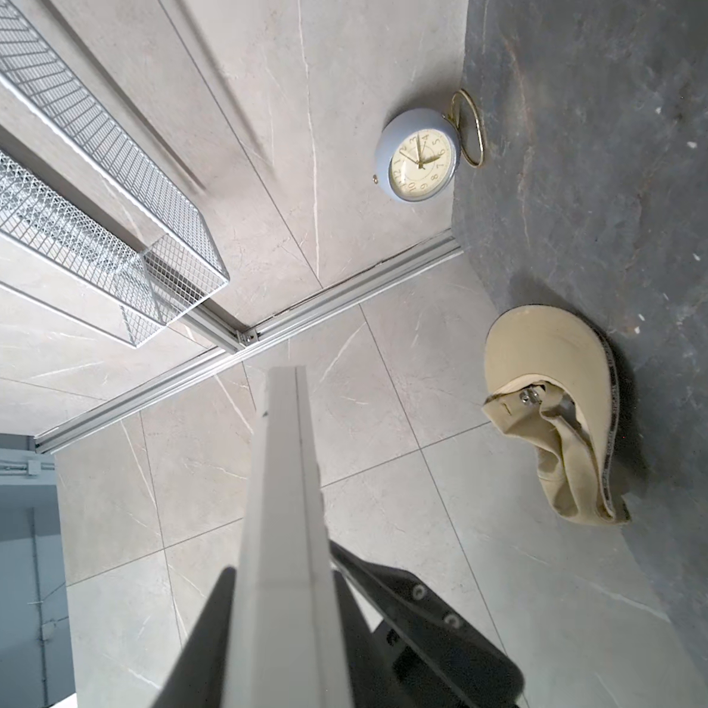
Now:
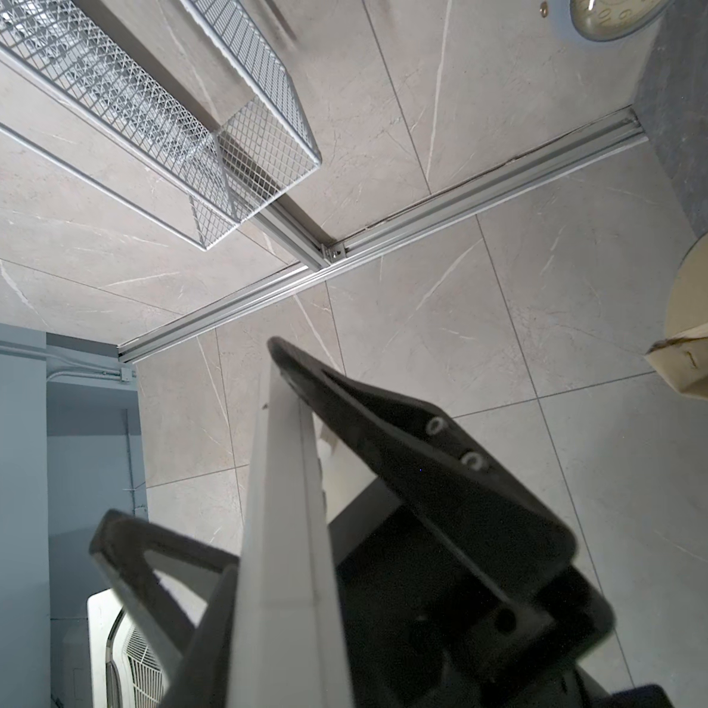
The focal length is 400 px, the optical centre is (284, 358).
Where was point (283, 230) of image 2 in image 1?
[202, 322]
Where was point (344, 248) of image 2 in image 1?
[256, 333]
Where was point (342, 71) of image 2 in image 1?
[242, 208]
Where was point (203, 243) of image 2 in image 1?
[133, 342]
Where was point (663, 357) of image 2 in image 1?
[491, 409]
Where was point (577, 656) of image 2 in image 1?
moved
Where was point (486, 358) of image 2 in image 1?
[379, 419]
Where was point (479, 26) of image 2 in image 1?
[338, 181]
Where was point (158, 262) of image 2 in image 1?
[83, 354]
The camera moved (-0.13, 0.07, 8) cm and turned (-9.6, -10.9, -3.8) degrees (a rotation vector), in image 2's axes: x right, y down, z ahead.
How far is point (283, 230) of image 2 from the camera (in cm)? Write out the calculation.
Match in image 1: (202, 322)
Lens distortion: small, but non-square pixels can throw off triangulation
Depth by eye ≈ 55.4 cm
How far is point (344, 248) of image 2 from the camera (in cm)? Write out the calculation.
Match in image 1: (256, 333)
Lens distortion: small, but non-square pixels can throw off triangulation
Depth by eye ≈ 67.1 cm
